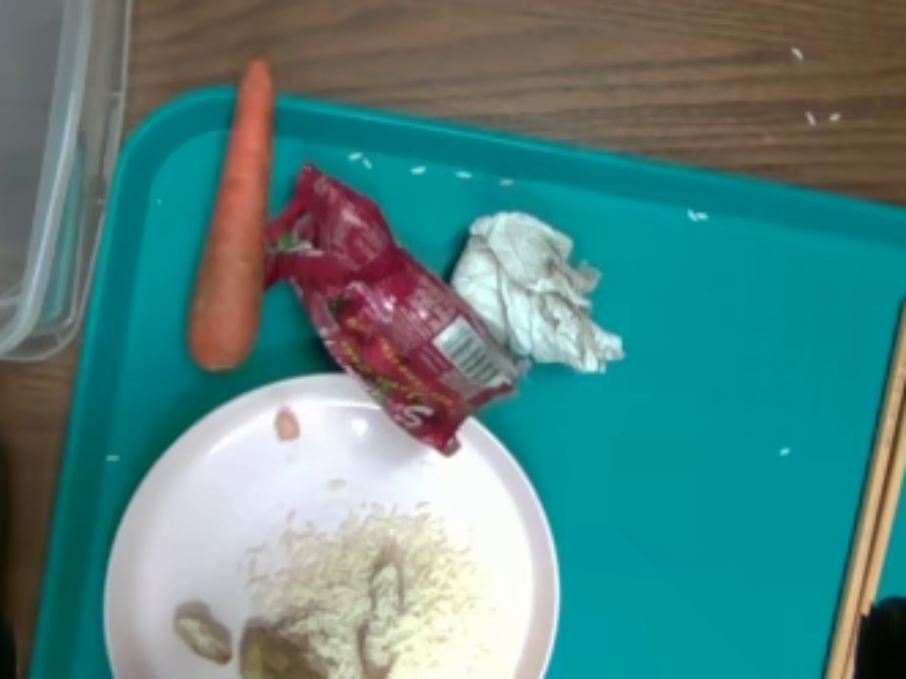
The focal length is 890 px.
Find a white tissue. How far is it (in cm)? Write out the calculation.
Pixel: (522, 287)
Opposite edges: (476, 225), (605, 366)
Size in pixels = √((605 - 476)² + (366 - 225)²) = 191 px
Real size ≈ 7.8 cm
Depth = focal length × real size / size in pixels = 890 × 7.8 / 191 = 36.3 cm
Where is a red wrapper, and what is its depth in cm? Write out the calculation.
Pixel: (407, 339)
Opposite edges: (287, 209), (474, 411)
Size in pixels = √((474 - 287)² + (411 - 209)²) = 275 px
Real size ≈ 11.5 cm
Depth = focal length × real size / size in pixels = 890 × 11.5 / 275 = 37.2 cm
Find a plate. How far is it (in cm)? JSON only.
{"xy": [244, 481], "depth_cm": 37.5}
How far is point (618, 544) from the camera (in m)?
0.40
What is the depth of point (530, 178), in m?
0.40
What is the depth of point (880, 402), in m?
0.42
